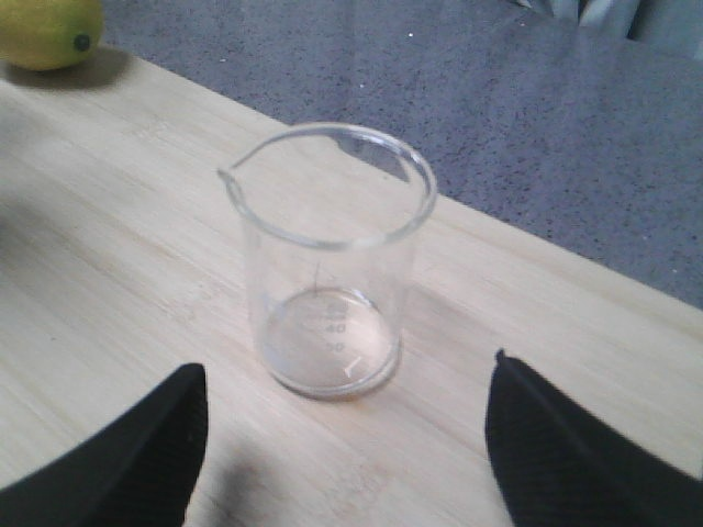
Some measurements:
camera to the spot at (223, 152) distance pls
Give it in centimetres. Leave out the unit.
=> 24.5
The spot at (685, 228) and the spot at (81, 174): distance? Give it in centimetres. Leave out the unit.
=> 27.1
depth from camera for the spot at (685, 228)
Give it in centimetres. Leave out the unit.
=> 25.5
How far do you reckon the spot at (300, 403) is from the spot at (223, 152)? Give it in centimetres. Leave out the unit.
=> 13.6
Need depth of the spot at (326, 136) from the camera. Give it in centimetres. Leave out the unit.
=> 15.3
